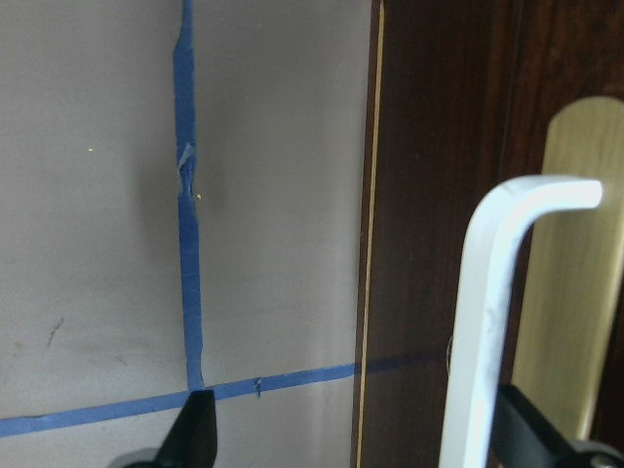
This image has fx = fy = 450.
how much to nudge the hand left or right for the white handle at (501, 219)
right by 3.5 cm

